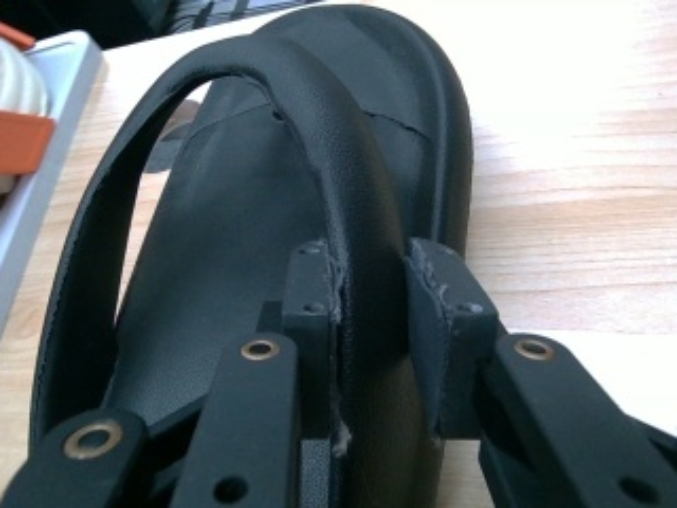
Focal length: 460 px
distance between point (85, 157) and the black sandal seen at (229, 238) ... 14.1 cm
the black sandal seen at (229, 238) depth value ... 17.2 cm
camera-to-point (481, 49) distance ... 21.0 cm
range to point (85, 157) ... 25.6 cm
camera depth of point (559, 286) ... 15.2 cm
point (5, 339) depth ... 21.0 cm
point (453, 223) depth (from camera) ... 13.0 cm
range to point (633, 117) ... 17.3 cm
